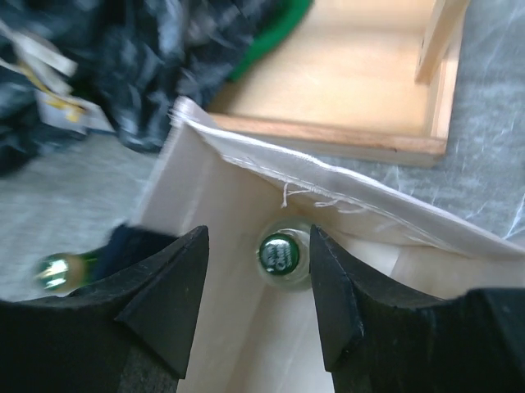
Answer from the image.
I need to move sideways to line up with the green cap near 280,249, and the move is 1.2 cm to the right.
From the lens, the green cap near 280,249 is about 20.4 cm away.
